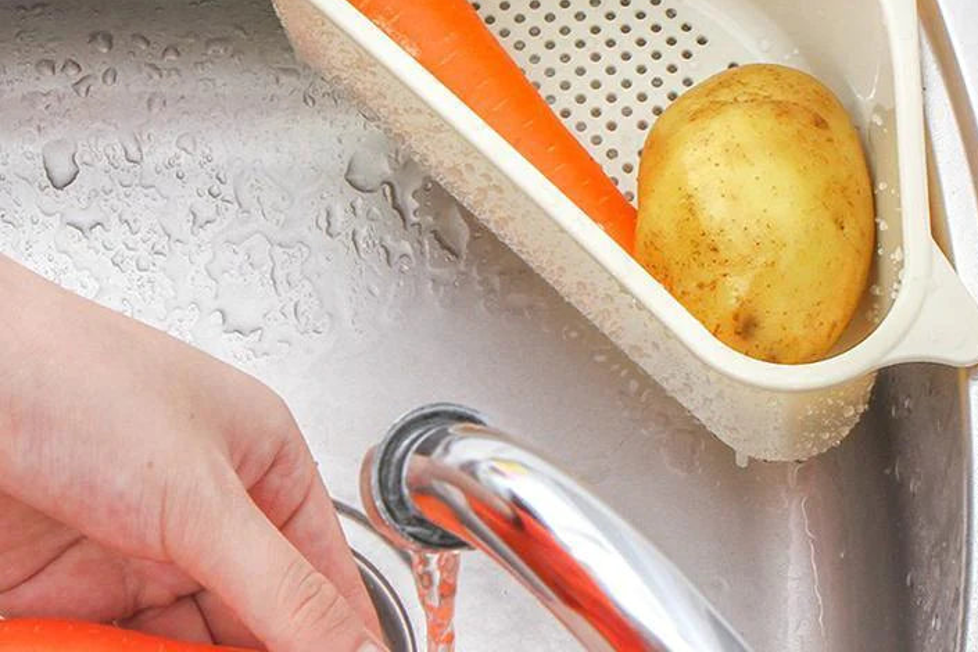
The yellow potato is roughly 0.07 m across.
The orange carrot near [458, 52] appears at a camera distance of 0.66 m.
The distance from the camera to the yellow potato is 0.60 m.
